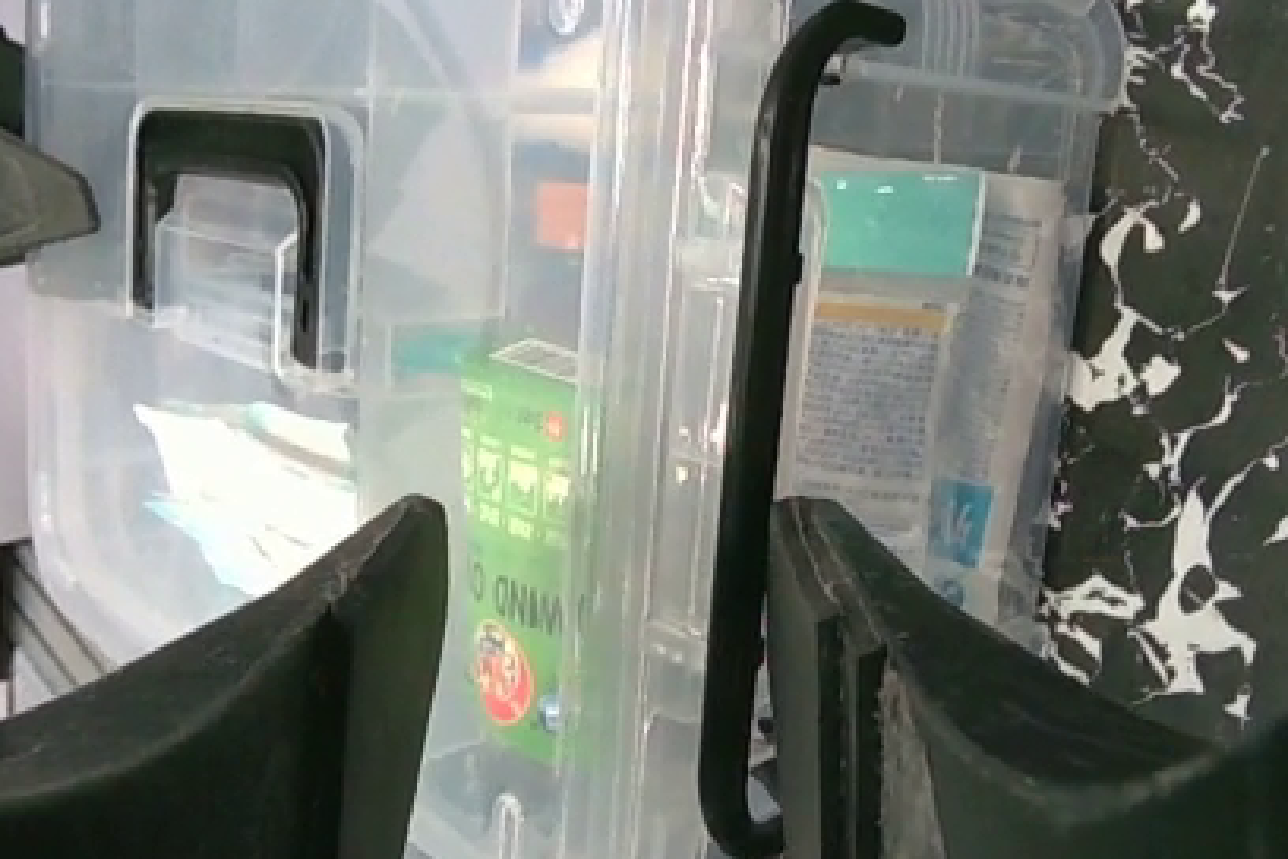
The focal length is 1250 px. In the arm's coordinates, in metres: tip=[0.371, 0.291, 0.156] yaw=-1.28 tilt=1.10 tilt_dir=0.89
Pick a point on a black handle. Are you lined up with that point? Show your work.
Black handle: at (771, 263)
Where the gripper would land if it went straight down: (701, 503)
Gap right in the picture ≈ 0.012 m
Gap up in the picture ≈ 0.031 m
Picture right, in the arm's axes = (cos(yaw), sin(yaw)) = (cos(-1.28), sin(-1.28)) = (0.287, -0.958)
Picture up, in the arm's axes = (-sin(yaw), cos(yaw)) = (0.958, 0.287)
Move = gap right × picture right + gap up × picture up = 0.012 × (0.287, -0.958) + 0.031 × (0.958, 0.287) = (0.033, -0.003) m
Target = tip + move = (0.371, 0.291) + (0.033, -0.003) = (0.404, 0.288) m
Length of the move = √(0.033² + (-0.003)²) = 0.033 m
Lined up (within 0.02 m)? 0.033 ≥ 0.02, so no
